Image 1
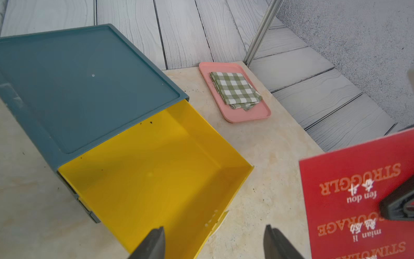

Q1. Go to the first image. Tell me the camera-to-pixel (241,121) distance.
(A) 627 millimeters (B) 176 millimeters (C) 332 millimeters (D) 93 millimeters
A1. A

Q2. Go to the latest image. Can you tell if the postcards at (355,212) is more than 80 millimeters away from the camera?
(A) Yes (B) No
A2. A

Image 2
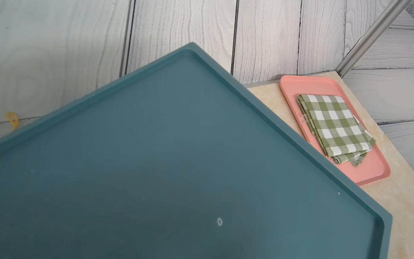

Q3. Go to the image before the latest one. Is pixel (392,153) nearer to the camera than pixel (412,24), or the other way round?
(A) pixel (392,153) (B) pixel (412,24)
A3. A

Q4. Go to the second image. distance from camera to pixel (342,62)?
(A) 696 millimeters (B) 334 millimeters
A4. A

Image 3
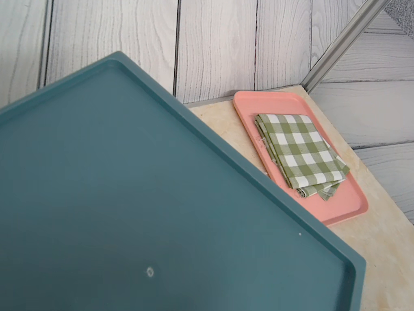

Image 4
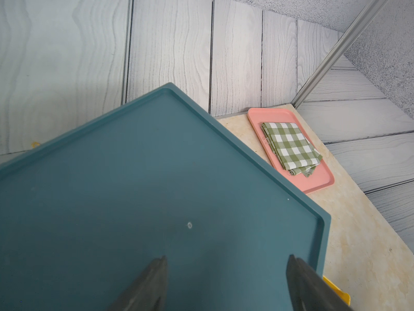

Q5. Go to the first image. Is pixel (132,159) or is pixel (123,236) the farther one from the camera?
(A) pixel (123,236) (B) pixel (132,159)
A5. B

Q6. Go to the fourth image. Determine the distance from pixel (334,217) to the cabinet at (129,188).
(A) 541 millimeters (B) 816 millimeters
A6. A

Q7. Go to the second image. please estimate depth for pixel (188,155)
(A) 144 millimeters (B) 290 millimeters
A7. A

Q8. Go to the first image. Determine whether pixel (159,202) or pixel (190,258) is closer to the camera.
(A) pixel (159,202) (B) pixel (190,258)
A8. B

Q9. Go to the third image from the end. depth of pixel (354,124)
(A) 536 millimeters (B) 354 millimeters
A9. A

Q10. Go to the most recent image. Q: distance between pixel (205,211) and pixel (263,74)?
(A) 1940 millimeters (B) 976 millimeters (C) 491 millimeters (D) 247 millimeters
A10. C

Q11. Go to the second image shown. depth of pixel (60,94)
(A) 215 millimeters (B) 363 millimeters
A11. B

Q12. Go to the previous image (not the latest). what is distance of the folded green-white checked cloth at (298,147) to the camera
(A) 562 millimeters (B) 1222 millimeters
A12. A

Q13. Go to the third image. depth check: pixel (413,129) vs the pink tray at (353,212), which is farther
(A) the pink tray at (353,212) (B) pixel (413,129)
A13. B

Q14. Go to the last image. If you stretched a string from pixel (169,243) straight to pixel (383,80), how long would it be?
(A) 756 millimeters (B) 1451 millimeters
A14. A

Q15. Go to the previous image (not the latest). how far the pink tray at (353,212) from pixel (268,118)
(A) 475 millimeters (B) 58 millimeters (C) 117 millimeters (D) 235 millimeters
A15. D

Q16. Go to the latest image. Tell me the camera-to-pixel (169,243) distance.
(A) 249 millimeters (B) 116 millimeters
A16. B

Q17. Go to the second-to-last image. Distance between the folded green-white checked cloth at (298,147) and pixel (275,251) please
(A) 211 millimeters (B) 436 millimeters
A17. B

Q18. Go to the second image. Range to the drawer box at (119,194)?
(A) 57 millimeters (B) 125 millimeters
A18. B

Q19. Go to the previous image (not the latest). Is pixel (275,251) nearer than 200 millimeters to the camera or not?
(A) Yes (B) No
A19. A

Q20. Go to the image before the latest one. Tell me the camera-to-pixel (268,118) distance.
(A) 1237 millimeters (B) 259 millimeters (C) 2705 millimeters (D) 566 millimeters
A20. D

